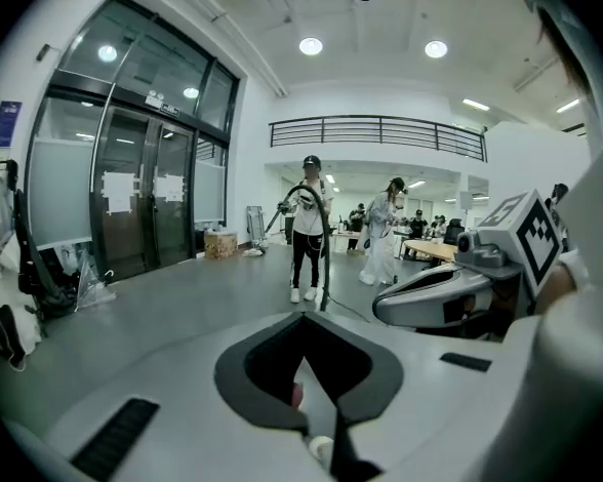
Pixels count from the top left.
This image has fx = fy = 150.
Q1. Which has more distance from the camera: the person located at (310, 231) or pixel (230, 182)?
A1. pixel (230, 182)

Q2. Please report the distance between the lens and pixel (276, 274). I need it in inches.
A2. around 94.0 in

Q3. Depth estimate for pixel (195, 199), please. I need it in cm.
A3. around 258.2 cm

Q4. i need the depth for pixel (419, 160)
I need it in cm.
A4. around 280.5 cm

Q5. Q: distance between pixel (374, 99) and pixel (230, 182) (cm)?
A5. around 415.4 cm

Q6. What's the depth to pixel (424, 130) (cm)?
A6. around 266.6 cm

